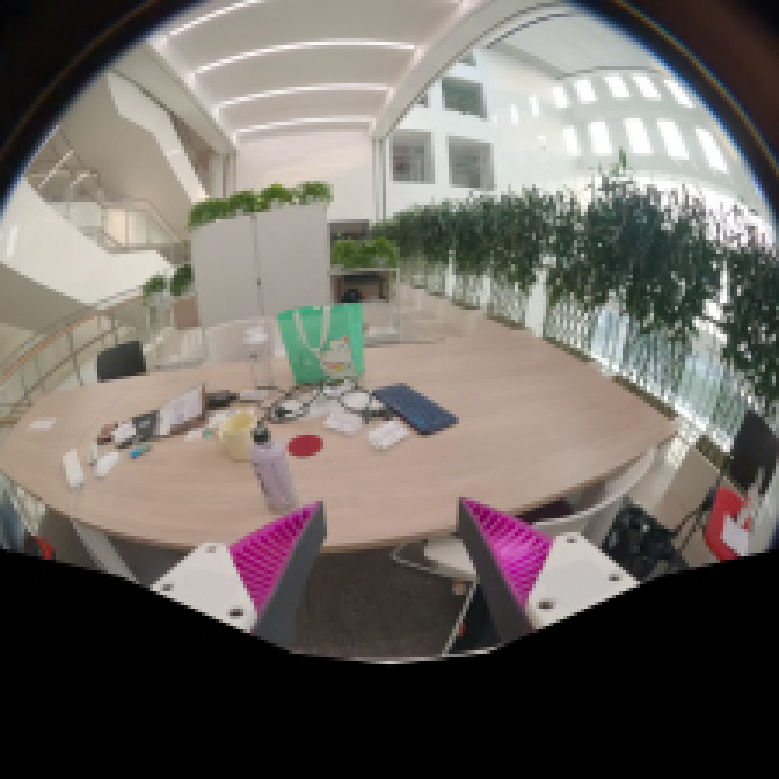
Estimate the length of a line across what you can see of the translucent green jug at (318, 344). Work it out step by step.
True size ~ 26.3 cm
Edges: (288, 347), (364, 340)
Apparent size = sqrt((364 - 288)**2 + (347 - 340)**2) = 76 px
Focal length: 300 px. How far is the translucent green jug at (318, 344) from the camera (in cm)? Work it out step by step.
Distance = focal length * true size / apparent size = 300 * 26.3 / 76 = 103.8 cm
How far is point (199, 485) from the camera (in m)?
0.56
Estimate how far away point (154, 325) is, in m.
3.36
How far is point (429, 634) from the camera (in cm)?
101.7
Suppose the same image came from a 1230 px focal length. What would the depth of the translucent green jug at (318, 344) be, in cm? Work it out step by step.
Distance = focal length * true size / apparent size = 1230 * 26.3 / 76 = 425.6 cm
